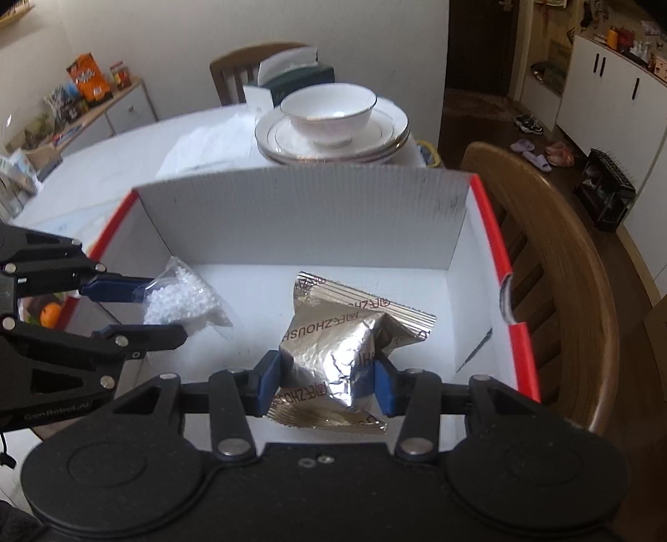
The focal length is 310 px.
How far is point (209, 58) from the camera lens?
37.55 inches

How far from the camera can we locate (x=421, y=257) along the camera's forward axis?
264mm

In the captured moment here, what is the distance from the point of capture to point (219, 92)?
1.065 m

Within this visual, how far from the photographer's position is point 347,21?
842mm

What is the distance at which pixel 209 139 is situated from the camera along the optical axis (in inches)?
18.82

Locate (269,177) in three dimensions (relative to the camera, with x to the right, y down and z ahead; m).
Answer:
(-0.042, -0.079, 0.216)

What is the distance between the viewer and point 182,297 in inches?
6.77

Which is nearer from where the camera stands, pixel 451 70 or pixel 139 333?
pixel 139 333

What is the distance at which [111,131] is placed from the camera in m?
0.880

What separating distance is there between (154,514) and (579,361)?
0.322m

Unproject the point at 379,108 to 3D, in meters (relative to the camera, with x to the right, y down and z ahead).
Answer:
(0.075, -0.249, 0.385)

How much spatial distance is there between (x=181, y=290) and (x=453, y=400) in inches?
6.25

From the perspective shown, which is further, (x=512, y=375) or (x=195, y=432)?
(x=195, y=432)

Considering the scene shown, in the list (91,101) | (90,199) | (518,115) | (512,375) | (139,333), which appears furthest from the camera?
(518,115)

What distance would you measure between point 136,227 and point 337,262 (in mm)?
187

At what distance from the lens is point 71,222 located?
41.0 cm

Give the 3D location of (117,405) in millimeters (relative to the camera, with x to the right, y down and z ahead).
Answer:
(-55, 32, 64)

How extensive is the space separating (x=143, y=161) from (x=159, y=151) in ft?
0.122

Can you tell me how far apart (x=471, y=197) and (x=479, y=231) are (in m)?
0.029

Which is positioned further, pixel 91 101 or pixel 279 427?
pixel 91 101

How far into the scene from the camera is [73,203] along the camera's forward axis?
0.450m

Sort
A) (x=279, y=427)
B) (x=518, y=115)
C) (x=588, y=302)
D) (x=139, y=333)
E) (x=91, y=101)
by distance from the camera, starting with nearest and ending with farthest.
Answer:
(x=139, y=333), (x=279, y=427), (x=588, y=302), (x=91, y=101), (x=518, y=115)

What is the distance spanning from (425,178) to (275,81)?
1.258 feet
